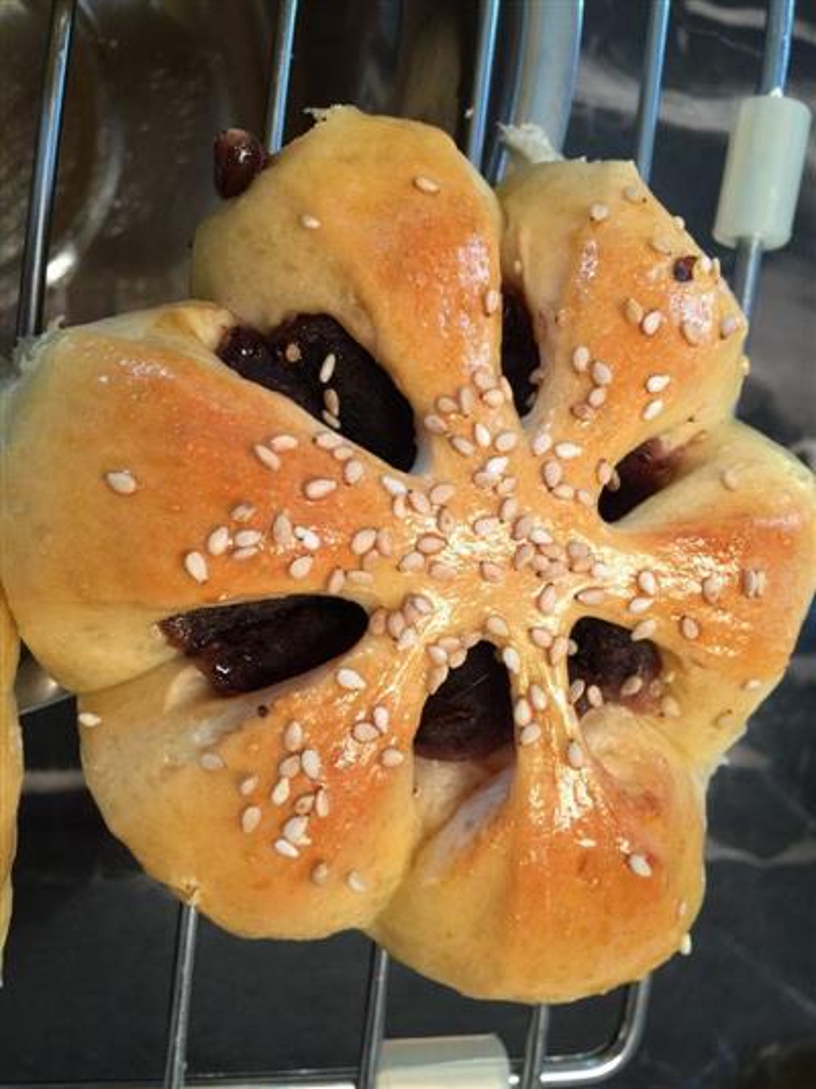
> Along whichever side is longest, how long is the white plastic clip at (763, 172) (centimetres)?
2.0 centimetres
> How wide is the white plastic clip at (763, 172) where the fingers would close on it (centimetres)?
1.0 centimetres
